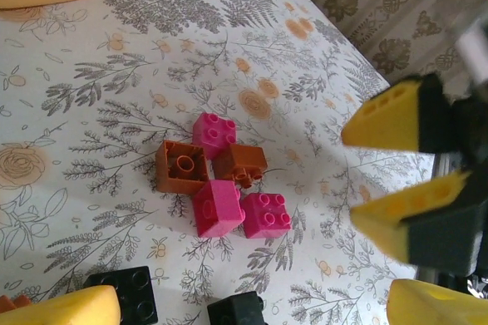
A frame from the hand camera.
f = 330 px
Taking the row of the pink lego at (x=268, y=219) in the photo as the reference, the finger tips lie below it.
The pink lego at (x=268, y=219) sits 24.8 centimetres from the camera.
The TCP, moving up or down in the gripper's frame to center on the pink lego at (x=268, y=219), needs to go 6.3 centimetres down.
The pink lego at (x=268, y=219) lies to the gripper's right.
